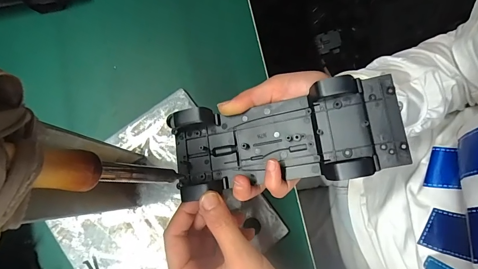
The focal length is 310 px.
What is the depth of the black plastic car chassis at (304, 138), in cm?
25.5
